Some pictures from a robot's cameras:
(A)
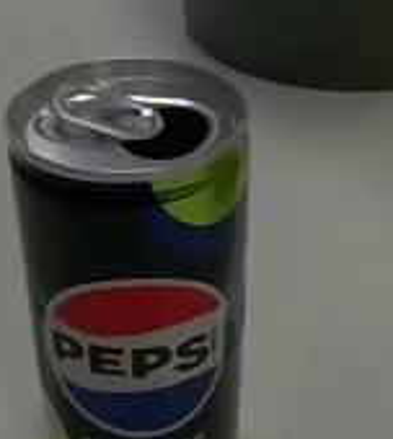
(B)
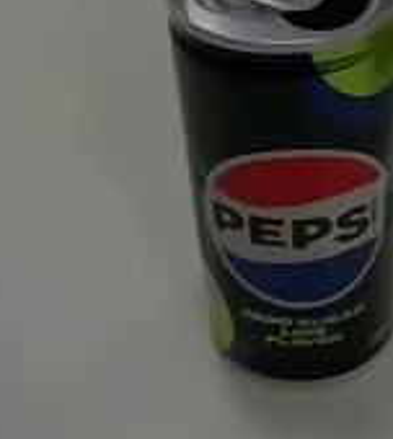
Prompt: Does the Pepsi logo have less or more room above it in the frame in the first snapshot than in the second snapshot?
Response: More.

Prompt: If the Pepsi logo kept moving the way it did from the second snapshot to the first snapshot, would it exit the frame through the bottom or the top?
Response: The bottom.

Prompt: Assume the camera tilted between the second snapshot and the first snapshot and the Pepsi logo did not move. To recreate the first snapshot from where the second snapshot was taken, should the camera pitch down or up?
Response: Up.

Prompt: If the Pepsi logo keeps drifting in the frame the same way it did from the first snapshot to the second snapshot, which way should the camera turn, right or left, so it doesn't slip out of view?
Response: Right.

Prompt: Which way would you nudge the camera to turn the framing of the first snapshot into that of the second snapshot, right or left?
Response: Left.

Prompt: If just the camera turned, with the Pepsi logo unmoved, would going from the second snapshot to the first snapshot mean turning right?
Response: Yes.

